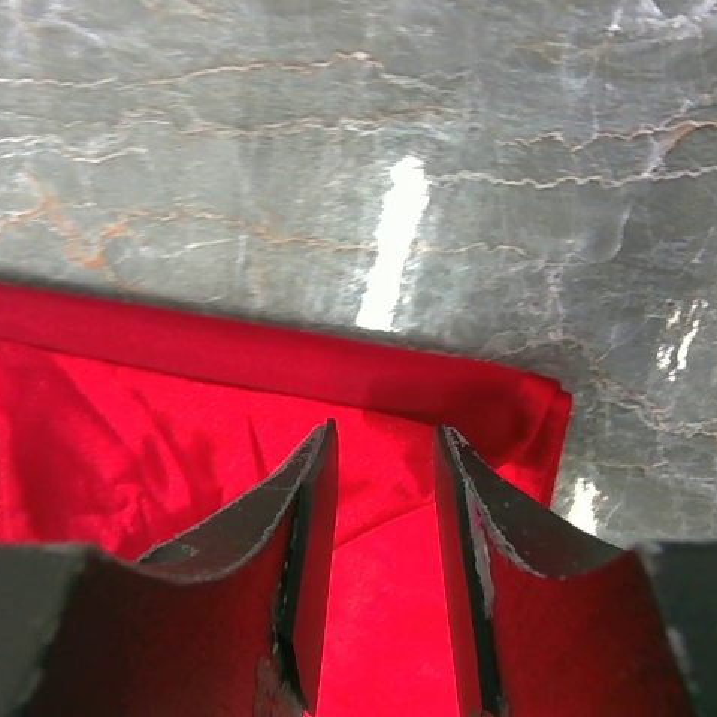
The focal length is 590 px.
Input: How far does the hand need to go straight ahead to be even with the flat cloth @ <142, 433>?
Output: Approx. 3.6 cm
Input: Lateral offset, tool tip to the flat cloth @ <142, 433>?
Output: Left by 8.8 cm
